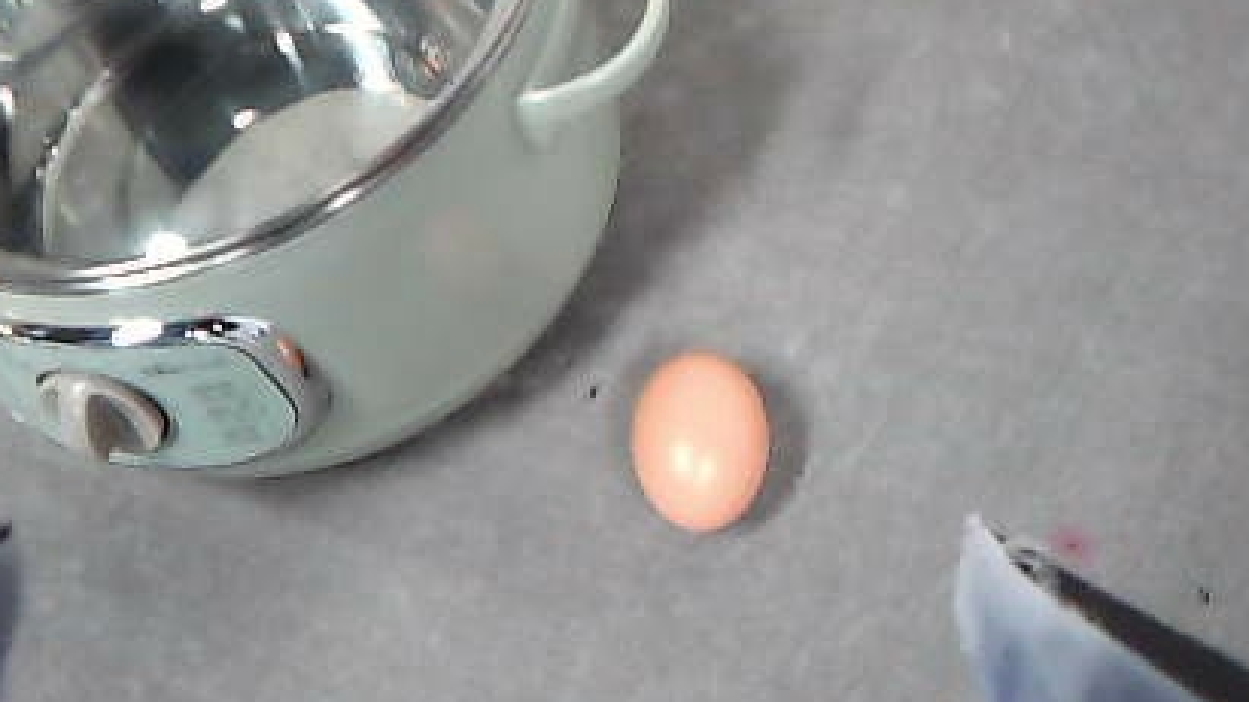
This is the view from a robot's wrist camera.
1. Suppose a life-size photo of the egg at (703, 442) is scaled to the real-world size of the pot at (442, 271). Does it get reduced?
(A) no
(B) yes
A
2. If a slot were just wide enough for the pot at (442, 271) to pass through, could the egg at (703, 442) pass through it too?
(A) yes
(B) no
A
